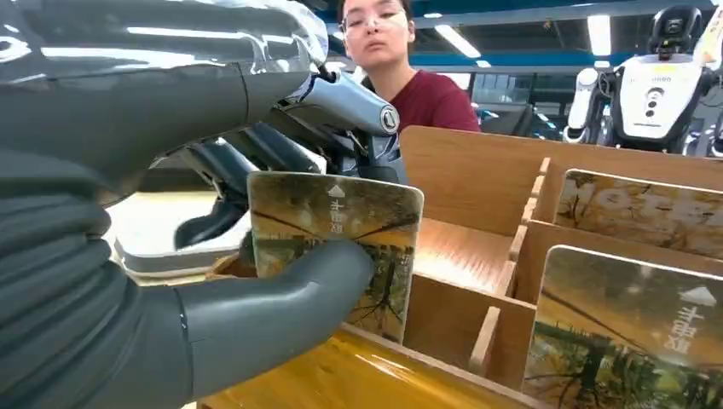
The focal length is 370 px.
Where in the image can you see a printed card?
[341,230]

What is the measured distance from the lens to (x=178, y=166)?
65.0 cm

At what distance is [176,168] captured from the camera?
25.44 inches
